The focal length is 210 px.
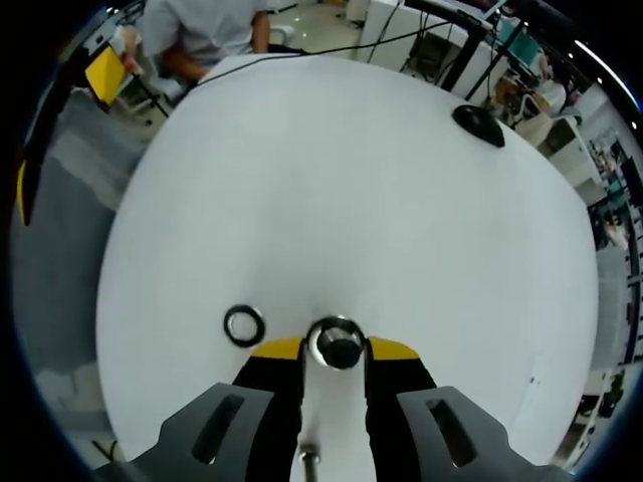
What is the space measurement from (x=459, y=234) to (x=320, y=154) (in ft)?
0.529

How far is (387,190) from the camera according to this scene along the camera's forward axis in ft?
0.629

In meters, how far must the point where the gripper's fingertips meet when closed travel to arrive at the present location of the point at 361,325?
0.039

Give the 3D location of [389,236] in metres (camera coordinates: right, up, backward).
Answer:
(0.052, 0.008, -0.179)

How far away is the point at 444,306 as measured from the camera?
6.59 inches

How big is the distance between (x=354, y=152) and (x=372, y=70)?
0.669 feet

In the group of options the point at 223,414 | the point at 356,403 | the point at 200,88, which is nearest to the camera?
the point at 223,414

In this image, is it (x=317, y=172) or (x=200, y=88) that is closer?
(x=317, y=172)

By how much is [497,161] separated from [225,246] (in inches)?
14.85

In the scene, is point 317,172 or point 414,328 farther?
point 317,172

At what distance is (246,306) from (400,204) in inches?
6.31

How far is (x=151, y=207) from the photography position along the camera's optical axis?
6.52 inches

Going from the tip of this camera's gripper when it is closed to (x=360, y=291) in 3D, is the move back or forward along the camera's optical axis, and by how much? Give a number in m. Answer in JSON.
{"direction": "forward", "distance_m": 0.039}

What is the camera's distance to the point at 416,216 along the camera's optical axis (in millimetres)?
188

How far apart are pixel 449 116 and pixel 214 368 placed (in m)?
0.420

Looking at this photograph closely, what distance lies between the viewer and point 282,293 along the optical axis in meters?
0.159

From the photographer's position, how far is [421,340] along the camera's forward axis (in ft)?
0.517

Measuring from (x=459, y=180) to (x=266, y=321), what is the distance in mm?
248

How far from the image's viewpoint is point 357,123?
21.3 cm

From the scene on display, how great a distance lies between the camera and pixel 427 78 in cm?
141.7

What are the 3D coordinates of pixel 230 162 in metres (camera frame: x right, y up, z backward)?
(-0.098, 0.083, -0.185)

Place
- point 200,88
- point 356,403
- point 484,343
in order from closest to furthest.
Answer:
1. point 356,403
2. point 484,343
3. point 200,88

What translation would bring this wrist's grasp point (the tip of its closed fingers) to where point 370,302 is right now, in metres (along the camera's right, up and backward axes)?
(0.029, 0.016, -0.037)

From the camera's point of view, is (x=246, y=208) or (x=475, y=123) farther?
(x=475, y=123)

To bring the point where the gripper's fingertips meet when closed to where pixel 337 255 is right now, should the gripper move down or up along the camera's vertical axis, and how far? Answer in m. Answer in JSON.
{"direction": "up", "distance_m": 0.054}

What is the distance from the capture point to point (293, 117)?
20.7cm

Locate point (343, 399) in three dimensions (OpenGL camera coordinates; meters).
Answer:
(0.012, -0.124, -0.140)
